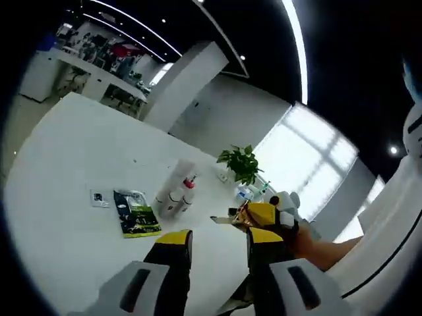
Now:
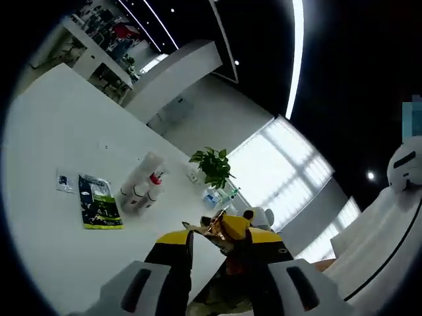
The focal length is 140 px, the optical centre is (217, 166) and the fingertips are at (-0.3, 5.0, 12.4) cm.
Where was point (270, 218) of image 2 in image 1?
[295, 200]
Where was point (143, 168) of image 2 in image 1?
[176, 175]
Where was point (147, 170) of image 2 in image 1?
[180, 176]
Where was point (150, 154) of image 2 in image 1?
[181, 161]
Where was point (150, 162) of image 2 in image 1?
[181, 168]
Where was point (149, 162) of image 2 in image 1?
[181, 169]
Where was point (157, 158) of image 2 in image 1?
[188, 164]
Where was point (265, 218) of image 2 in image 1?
[290, 201]
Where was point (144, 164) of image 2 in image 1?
[177, 171]
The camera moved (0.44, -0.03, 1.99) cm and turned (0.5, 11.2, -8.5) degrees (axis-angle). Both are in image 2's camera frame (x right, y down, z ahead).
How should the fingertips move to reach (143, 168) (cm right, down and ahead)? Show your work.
Same point in image 1: (176, 175)
Lens distortion: small
Without the rotation = (176, 175) rotated by (-0.5, -11.2, 8.5) degrees = (143, 168)
Disparity in x = 143 − 143 = 0 px, too small to triangulate
Estimated depth ≈ 31.6 cm
Right of the camera ≈ -18.6 cm
Down from the camera ≈ 0.6 cm
From the fingertips = (right, down, depth) − fingertips = (-18.6, 0.6, 31.6) − (-0.3, 5.0, 12.4) = (-18.3, -4.4, 19.2) cm
Between the fingers? no
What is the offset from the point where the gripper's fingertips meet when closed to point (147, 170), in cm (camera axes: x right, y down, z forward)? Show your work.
Same point in image 1: (180, 176)
Lens distortion: small
Without the rotation = (180, 176) rotated by (-0.5, -11.2, 8.5) degrees = (147, 170)
Disparity in x = 147 − 147 = 0 px, too small to triangulate
Estimated depth ≈ 32.4 cm
Right of the camera ≈ -17.8 cm
Down from the camera ≈ 1.1 cm
From the fingertips = (right, down, depth) − fingertips = (-17.8, 1.1, 32.4) − (-0.3, 5.0, 12.4) = (-17.5, -3.9, 20.0) cm
Between the fingers? no
